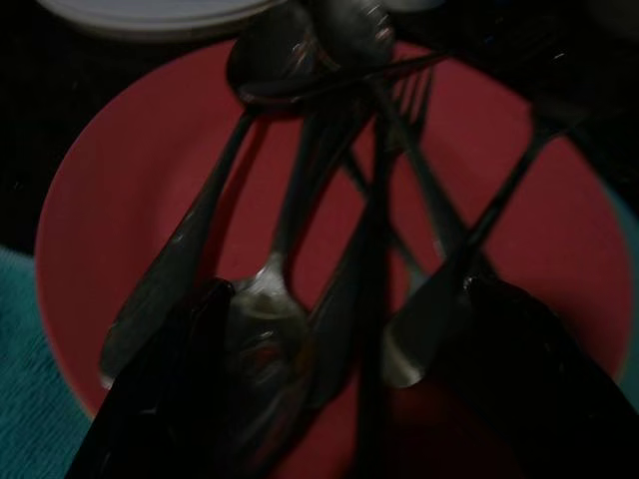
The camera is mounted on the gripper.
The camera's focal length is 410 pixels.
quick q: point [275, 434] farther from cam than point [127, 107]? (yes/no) No
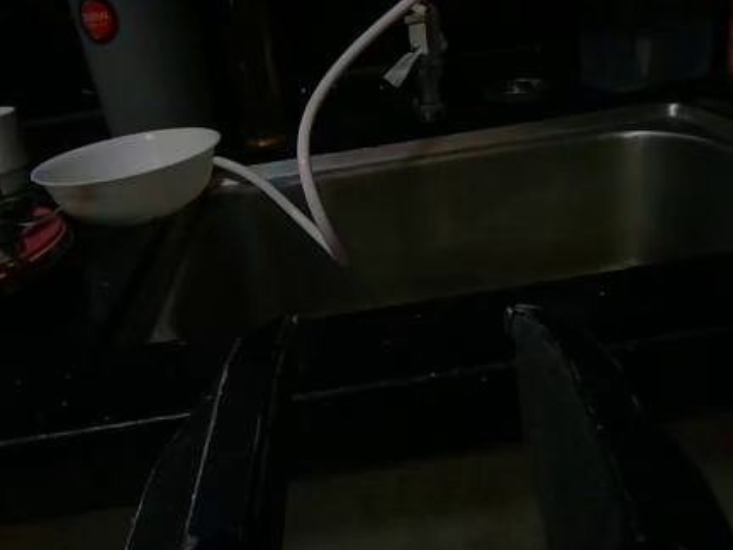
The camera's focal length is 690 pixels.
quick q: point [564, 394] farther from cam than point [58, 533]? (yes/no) No
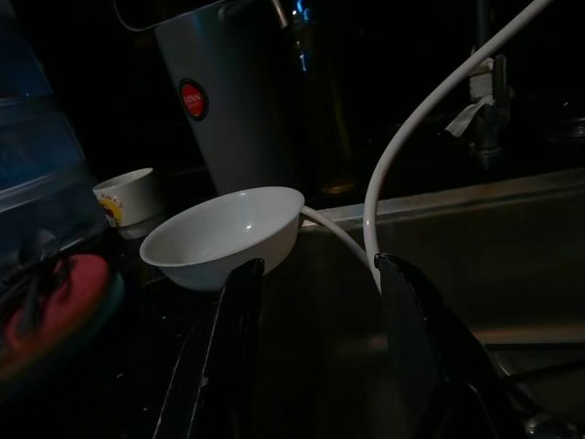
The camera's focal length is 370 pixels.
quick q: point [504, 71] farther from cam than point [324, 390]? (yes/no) No
